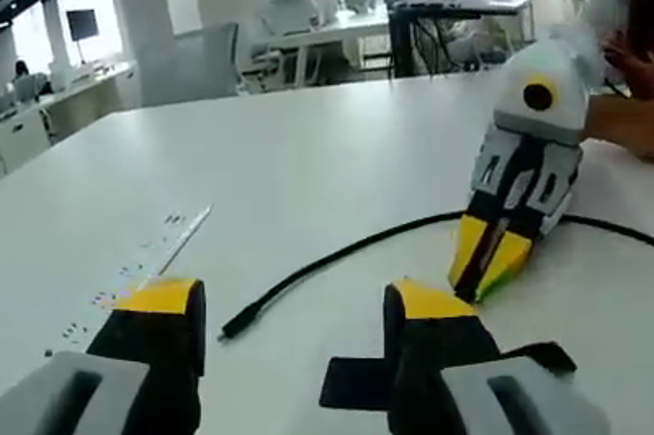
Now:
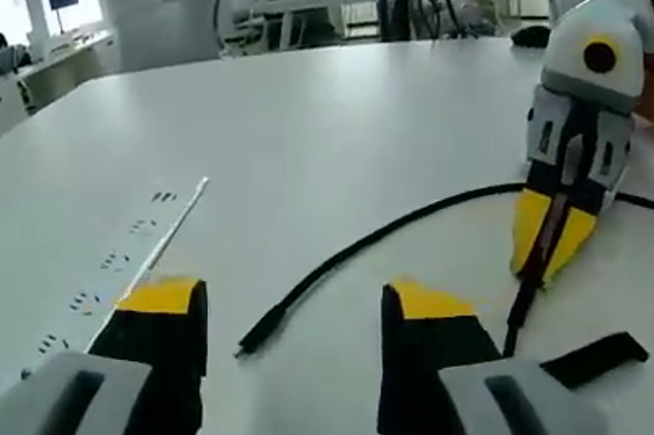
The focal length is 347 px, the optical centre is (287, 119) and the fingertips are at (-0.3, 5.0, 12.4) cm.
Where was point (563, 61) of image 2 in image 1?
[507, 101]
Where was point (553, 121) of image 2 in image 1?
[500, 155]
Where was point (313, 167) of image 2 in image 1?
[305, 194]
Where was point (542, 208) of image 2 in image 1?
[477, 233]
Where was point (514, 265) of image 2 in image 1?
[452, 282]
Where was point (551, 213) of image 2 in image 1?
[491, 236]
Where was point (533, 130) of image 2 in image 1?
[480, 163]
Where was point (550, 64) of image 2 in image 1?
[497, 104]
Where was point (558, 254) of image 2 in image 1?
[489, 273]
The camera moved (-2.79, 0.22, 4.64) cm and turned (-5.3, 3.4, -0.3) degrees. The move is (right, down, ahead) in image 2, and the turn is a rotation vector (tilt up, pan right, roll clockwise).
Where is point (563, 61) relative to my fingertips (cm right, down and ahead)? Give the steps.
In image 1: (507, 101)
Lens distortion: too large to triangulate
Depth by eye ≈ 16.5 cm
Right of the camera ≈ 17.4 cm
Down from the camera ≈ -3.7 cm
Offset = (right, down, depth) − fingertips = (17.4, -3.7, 16.5) − (-0.3, 5.0, 12.4) = (17.7, -8.7, 4.1) cm
Between the fingers? no
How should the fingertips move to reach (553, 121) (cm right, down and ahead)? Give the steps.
In image 1: (500, 155)
Lens distortion: too large to triangulate
Depth by eye ≈ 17.5 cm
Right of the camera ≈ 17.1 cm
Down from the camera ≈ 0.1 cm
Offset = (right, down, depth) − fingertips = (17.1, 0.1, 17.5) − (-0.3, 5.0, 12.4) = (17.4, -4.9, 5.1) cm
Between the fingers? no
